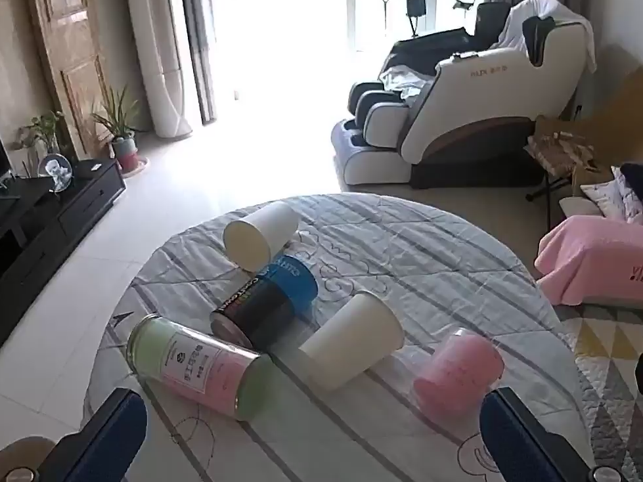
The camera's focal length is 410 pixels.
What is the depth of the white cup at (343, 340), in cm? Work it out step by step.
Real size ≈ 6.0 cm
Edge pixels: (329, 319), (364, 371)
Size in pixels = √((364 − 329)² + (371 − 319)²) = 63 px
Distance = focal length × real size ÷ size in pixels = 410 × 6.0 ÷ 63 = 39.0 cm
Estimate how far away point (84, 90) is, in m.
1.92
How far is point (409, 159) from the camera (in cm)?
183.7
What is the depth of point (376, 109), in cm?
174.2
